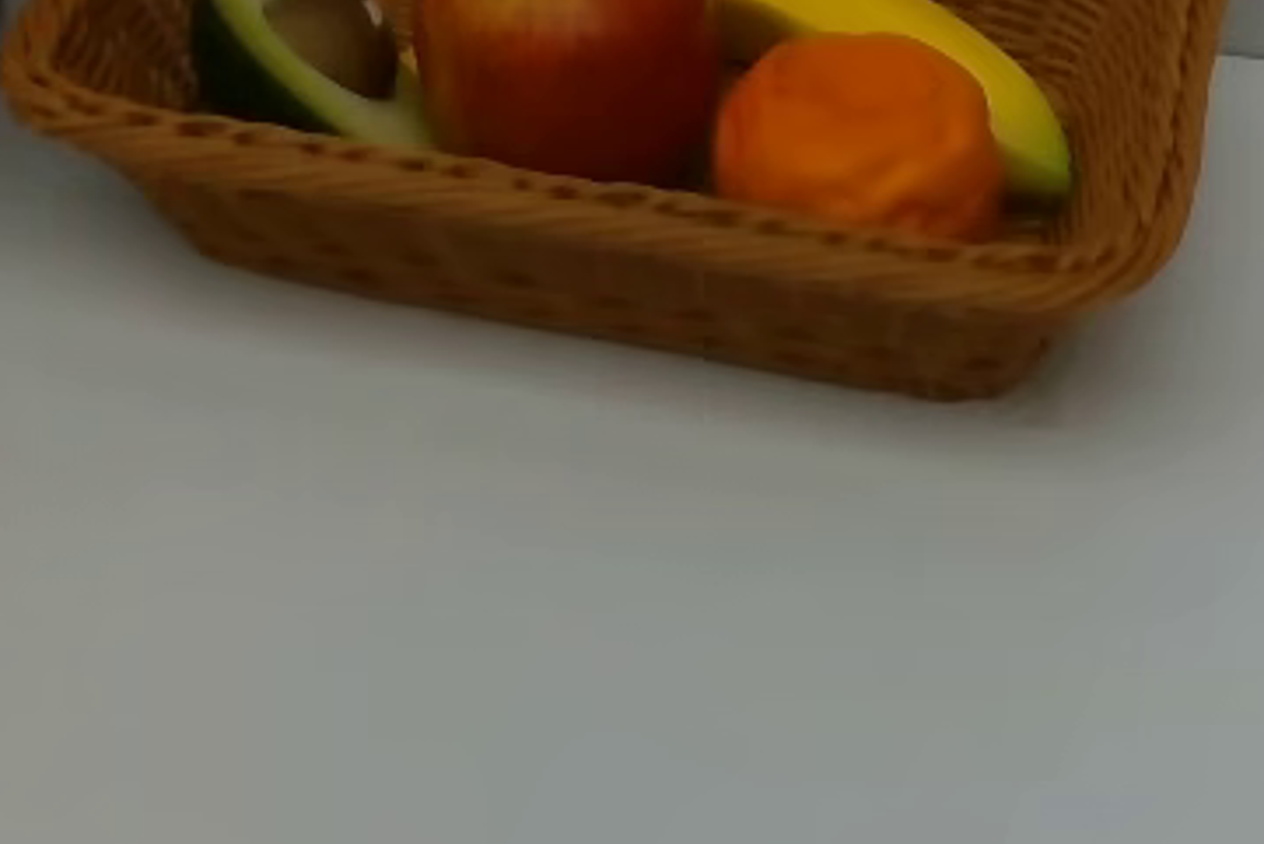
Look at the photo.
Planning a pinch grasp: is the orange narrower than the 0.04 metres finger gap?

No

From this vantage point, how far off is the orange? I need it in m.

0.526 metres

How far is the apple from me, looking through this camera? I need it in m.

0.525 metres

